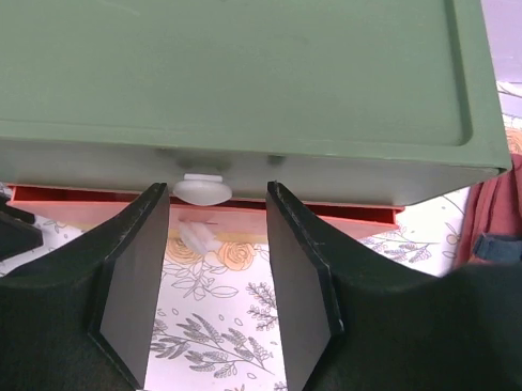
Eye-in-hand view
gripper tip distance to the green drawer near (133, 33):
2.4 inches
end effector approach distance the salmon-red drawer near (221, 217):
1.0 inches
